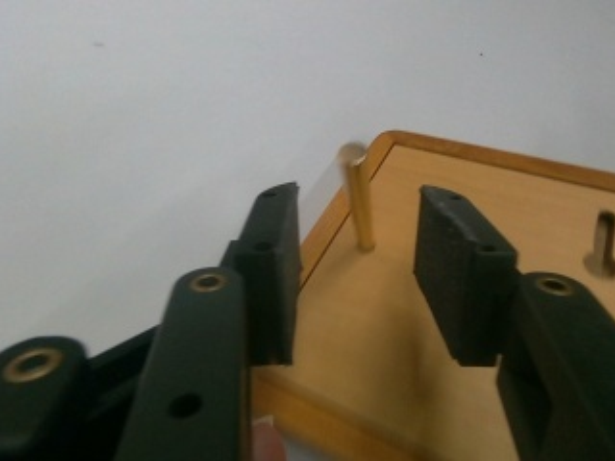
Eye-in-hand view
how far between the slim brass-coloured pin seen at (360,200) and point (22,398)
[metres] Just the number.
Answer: 0.090
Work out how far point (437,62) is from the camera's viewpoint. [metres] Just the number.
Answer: 0.236
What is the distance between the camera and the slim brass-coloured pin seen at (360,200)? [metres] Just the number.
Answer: 0.121
